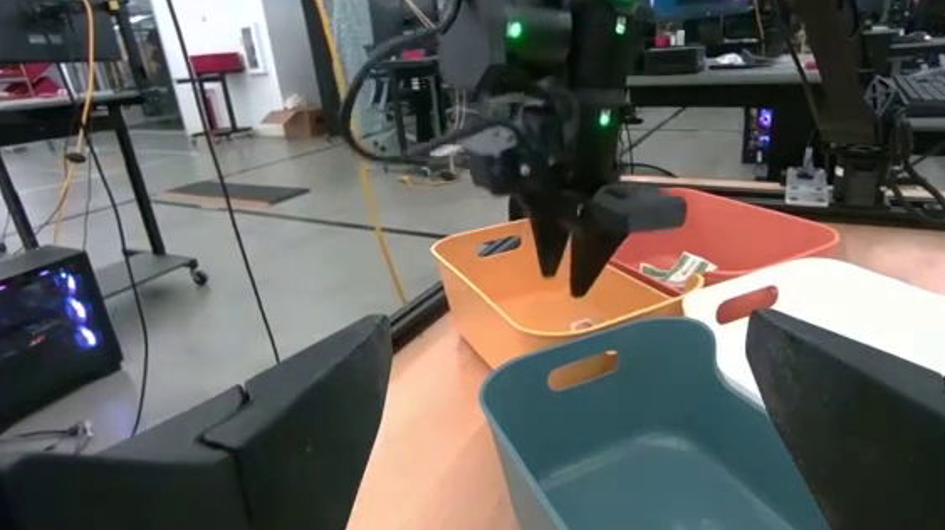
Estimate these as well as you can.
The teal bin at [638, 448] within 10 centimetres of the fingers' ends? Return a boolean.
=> False
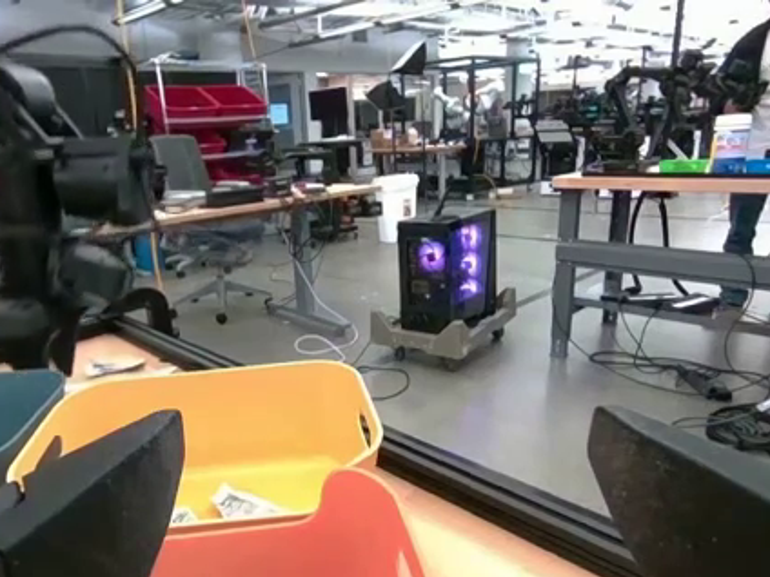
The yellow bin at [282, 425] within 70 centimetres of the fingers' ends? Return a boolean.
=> True
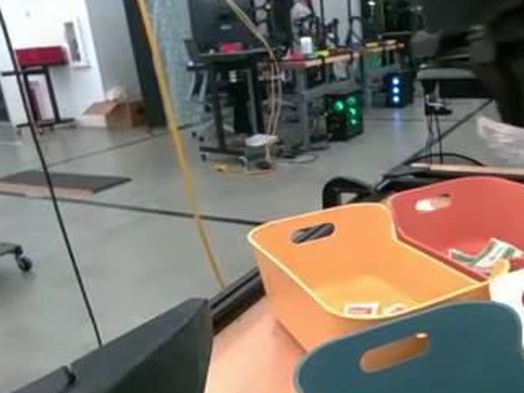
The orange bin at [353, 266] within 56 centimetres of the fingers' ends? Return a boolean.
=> True
